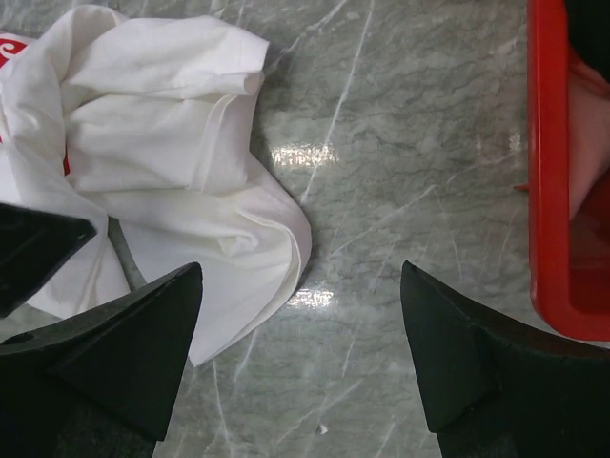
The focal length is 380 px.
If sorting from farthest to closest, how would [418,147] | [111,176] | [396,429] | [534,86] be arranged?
1. [111,176]
2. [396,429]
3. [418,147]
4. [534,86]

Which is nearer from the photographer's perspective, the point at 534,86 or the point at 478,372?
the point at 478,372

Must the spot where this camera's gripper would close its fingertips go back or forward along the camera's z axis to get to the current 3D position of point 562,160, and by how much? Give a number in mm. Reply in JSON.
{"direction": "forward", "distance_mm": 23}

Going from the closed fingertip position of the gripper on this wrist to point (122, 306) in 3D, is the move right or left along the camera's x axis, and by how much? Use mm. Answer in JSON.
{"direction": "left", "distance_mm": 45}

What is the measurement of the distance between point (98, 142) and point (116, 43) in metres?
0.084

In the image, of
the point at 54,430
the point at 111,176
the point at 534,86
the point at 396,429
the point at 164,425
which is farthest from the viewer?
the point at 111,176

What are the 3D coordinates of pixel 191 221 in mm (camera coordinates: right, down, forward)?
(-101, -4, 310)

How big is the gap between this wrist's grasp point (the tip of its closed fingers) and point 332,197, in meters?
0.138

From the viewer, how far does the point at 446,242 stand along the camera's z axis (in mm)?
262

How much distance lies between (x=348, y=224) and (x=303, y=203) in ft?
0.124

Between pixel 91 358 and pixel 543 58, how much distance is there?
0.207 metres

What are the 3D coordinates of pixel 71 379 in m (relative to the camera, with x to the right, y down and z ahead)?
(-0.046, 0.029, 0.070)

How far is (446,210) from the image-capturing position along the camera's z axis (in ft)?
0.856

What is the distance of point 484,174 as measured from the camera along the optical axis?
253 mm

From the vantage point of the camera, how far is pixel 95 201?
1.092 feet

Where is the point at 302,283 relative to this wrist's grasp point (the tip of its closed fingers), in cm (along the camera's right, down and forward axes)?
(-0.2, 2.5, 14.2)

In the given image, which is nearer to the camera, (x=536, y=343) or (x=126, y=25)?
(x=536, y=343)

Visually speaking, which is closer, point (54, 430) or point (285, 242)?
point (54, 430)

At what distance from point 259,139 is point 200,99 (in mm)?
58

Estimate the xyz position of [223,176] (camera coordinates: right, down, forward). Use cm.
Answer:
(-6.4, -3.7, 26.9)

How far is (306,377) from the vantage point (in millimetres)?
297

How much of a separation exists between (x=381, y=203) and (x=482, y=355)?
20.1 centimetres

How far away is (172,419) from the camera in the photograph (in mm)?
333

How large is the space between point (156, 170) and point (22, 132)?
0.102 meters

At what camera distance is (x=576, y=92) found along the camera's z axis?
0.201 m

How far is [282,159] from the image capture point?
287mm

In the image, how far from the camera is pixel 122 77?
0.279m
